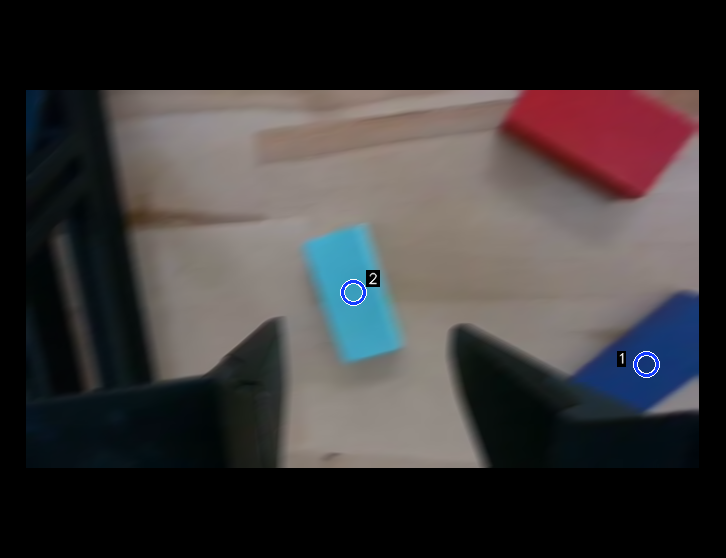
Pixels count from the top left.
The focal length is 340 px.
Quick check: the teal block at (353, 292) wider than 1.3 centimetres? yes
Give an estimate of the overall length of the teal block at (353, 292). 6.2 centimetres
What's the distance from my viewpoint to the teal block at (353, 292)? 16.1 centimetres
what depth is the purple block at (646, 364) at 14.9 centimetres
